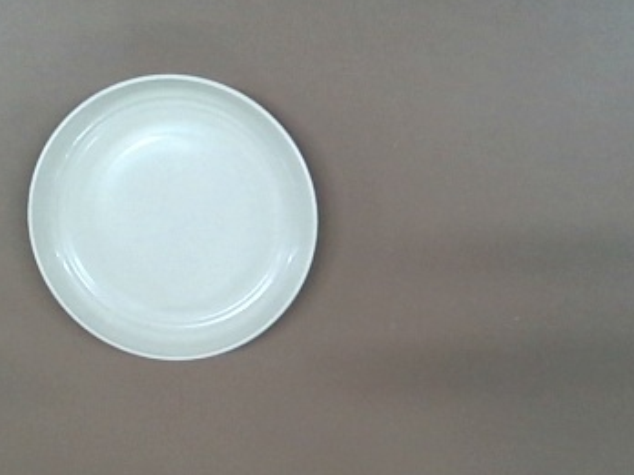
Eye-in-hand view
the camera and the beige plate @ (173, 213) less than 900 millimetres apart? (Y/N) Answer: Y.
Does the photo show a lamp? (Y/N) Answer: N.
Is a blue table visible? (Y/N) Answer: N.
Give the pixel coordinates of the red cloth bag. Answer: Not found.
